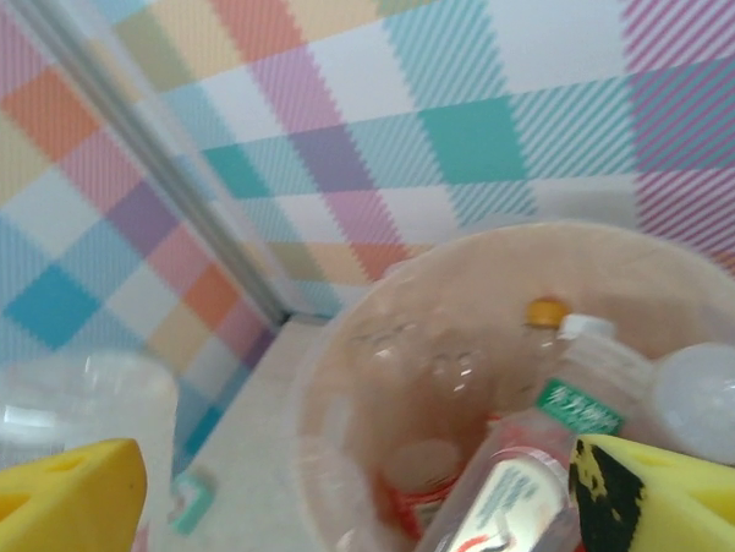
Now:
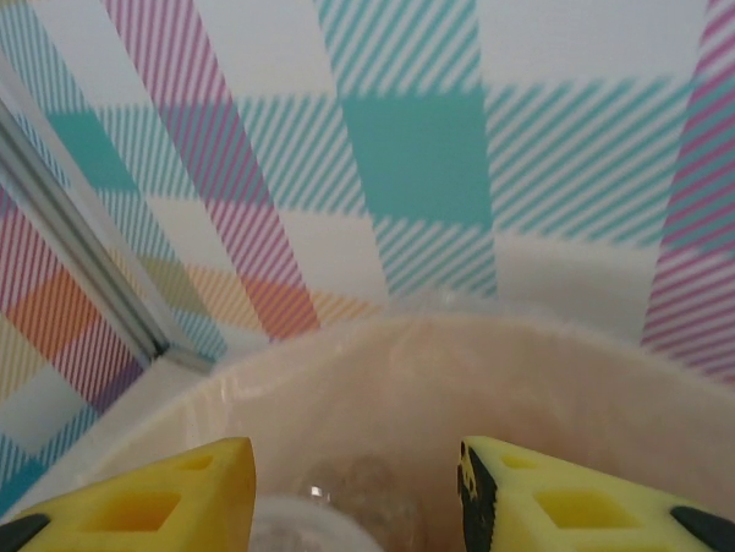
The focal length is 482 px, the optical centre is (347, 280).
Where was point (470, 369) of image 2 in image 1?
[521, 256]
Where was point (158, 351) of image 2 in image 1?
[284, 318]
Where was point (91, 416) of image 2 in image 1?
[244, 372]
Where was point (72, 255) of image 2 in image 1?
[217, 252]
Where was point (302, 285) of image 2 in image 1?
[400, 242]
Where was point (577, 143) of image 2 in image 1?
[570, 119]
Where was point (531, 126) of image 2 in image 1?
[540, 114]
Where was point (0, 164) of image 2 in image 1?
[167, 194]
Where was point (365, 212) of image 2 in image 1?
[442, 182]
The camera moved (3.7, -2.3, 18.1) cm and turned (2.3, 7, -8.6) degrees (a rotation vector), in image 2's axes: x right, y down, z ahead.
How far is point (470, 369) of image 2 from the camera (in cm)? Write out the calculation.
In image 1: (521, 256)
Lens distortion: small
With the camera's turn undone = (521, 256) rotated by (-2.3, -7, 8.6) degrees = (457, 297)
Disparity in y = 297 - 369 = -72 px
Pixels from centre = 297 - 280 = 17 px
Depth = (focal length * move down - pixels from centre * move ahead) / disparity = (482 * (-2.3) - 17 * 18.1) / (-72) = (-1108.6 - 307.7) / (-72) = -1416.3 / (-72) = 19.7 cm
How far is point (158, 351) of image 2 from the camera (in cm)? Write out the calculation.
In image 1: (284, 318)
Lens distortion: small
With the camera's turn undone = (284, 318) rotated by (-2.3, -7, 8.6) degrees = (216, 324)
Disparity in x = 216 - 158 = 58 px
Pixels from centre = 216 - 347 = -131 px
Depth = (focal length * move right - pixels from centre * move ahead) / disparity = (482 * 3.7 - (-131) * 18.1) / 58 = (1783.4 - (-2371.1)) / 58 = 4154.5 / 58 = 71.6 cm
